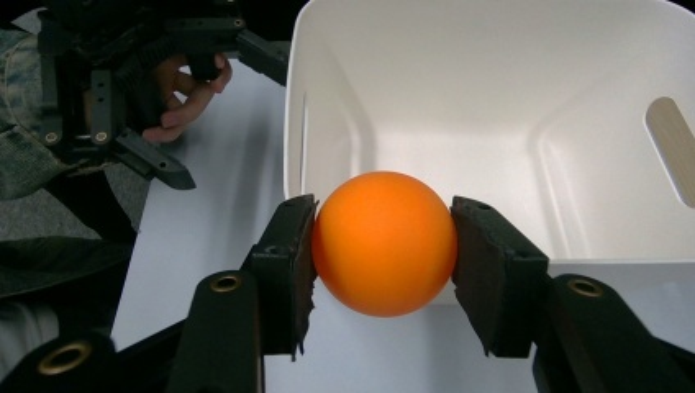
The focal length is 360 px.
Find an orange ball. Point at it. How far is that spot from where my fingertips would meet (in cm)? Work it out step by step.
Where the fingertips would meet: at (375, 217), depth ≈ 11.2 cm
Orange ball: at (384, 230), depth ≈ 8.3 cm
Forward = object depth − fingertip depth = 8.3 − 11.2 = -2.9 cm
Right of the fingertips ≈ 0.0 cm
Down from the fingertips ≈ 0.1 cm
Straight-line distance = √(forward² + right² + down²) = √((-2.9)² + 0.0² + 0.1²) = 2.9 cm
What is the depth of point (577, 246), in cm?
30.8
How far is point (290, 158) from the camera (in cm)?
17.7
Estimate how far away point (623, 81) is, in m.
0.28
